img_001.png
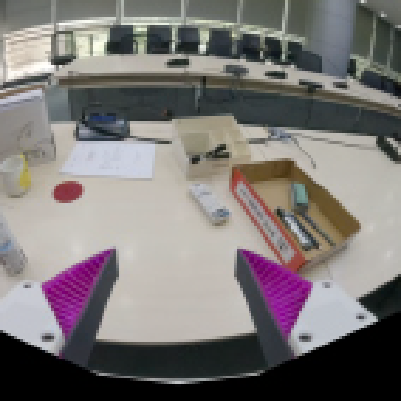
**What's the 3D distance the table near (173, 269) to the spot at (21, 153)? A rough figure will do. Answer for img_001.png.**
0.59 m.

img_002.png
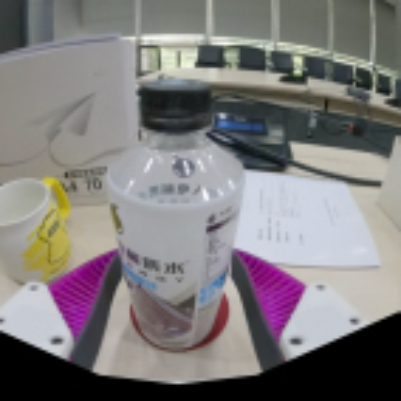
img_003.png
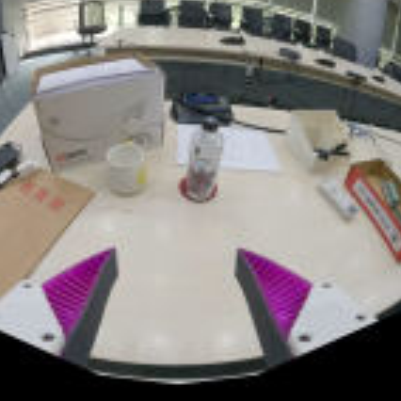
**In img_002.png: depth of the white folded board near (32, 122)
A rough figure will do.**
0.24 m.

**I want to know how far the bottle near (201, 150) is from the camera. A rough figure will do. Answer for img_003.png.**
0.46 m.

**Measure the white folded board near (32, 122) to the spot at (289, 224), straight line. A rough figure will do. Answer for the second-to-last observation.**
0.35 m.

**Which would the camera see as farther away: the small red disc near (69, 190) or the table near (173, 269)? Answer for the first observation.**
The small red disc.

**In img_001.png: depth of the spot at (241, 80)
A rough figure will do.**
1.84 m.

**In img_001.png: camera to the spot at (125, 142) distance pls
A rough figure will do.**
0.84 m.

